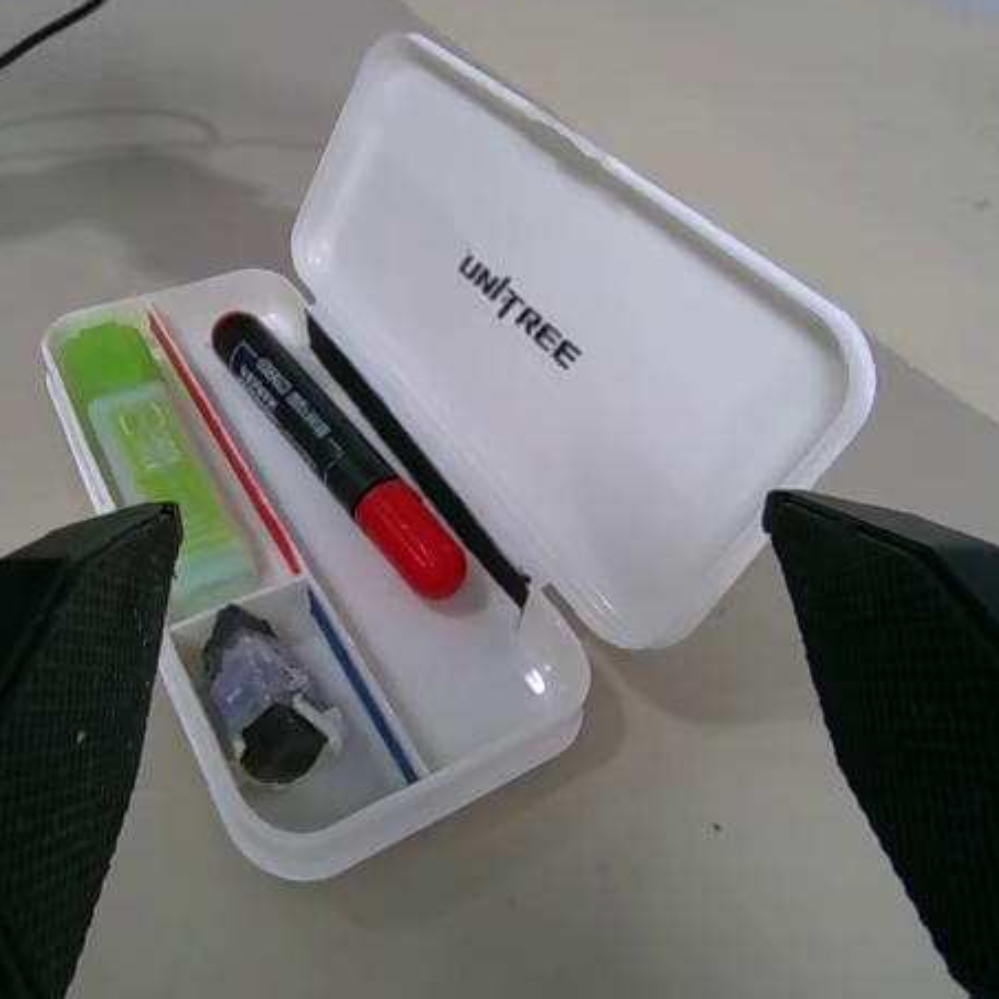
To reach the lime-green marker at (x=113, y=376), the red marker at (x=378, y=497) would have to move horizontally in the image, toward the left.
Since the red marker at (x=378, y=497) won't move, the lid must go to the left in the image to meet it.
